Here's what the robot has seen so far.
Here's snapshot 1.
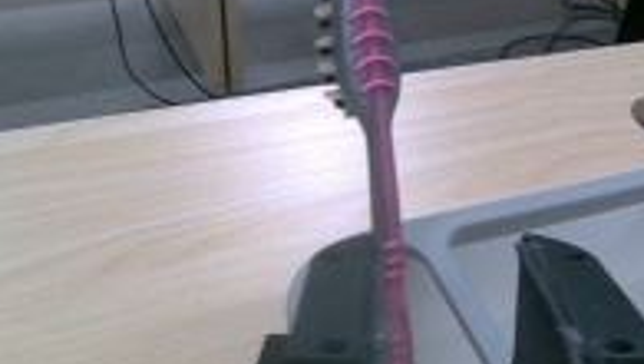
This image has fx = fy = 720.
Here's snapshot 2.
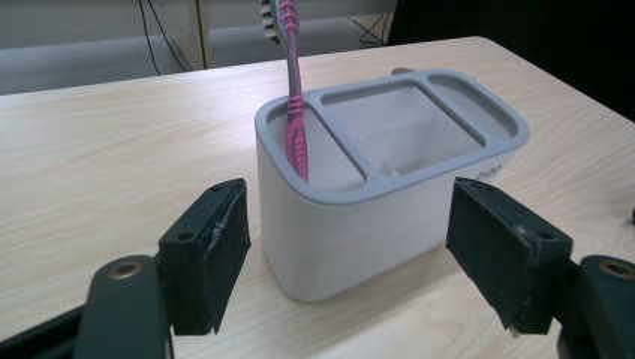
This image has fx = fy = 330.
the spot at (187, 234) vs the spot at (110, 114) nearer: spot at (187, 234)
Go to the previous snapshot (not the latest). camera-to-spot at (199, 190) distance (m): 0.35
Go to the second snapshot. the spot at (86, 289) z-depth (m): 0.20
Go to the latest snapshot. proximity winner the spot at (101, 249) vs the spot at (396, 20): spot at (101, 249)
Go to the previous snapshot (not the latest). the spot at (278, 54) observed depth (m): 1.73
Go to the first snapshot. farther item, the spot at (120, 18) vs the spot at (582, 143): spot at (120, 18)
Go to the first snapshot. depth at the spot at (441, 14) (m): 1.88
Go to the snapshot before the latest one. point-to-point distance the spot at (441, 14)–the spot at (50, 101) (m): 0.96
